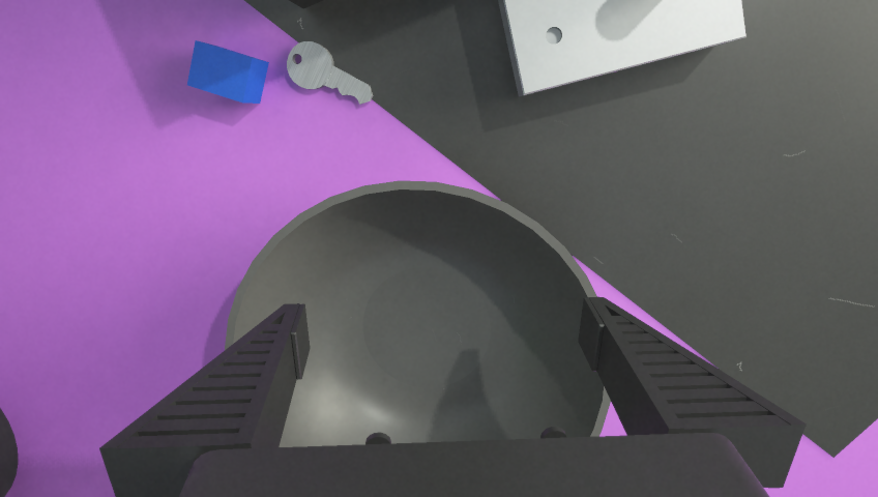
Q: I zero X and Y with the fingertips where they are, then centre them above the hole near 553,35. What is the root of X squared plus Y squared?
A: 9.5cm.
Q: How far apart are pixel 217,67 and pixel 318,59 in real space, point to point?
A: 3.8cm.
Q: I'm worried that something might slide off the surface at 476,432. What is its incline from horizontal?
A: 47°.
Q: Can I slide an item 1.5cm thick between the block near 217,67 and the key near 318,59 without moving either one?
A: No.
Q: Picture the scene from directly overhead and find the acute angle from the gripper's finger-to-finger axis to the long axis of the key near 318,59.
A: 37°.
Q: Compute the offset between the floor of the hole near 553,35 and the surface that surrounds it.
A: 0.3cm.
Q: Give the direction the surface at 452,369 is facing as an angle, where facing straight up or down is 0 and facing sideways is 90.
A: 0°.
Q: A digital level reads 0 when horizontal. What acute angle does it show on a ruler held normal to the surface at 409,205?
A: 32°.
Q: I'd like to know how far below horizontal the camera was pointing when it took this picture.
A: 76°.
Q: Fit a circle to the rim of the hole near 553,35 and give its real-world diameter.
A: 0.6cm.
